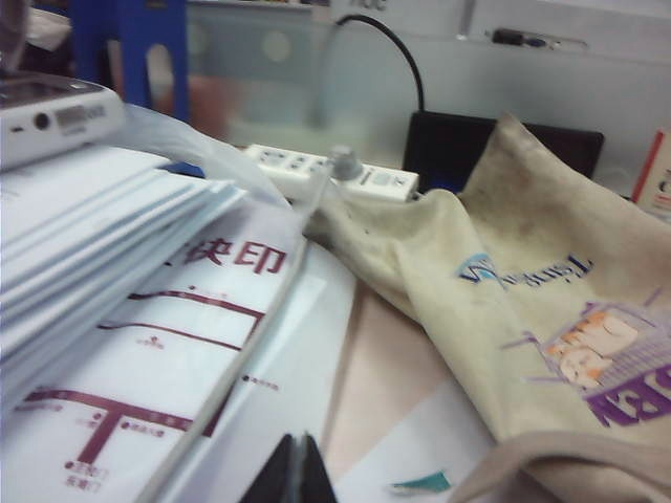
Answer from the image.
the surface at (x=90, y=118) ↔ the surface at (x=399, y=215) distance = 25.8 centimetres
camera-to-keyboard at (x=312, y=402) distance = not in view
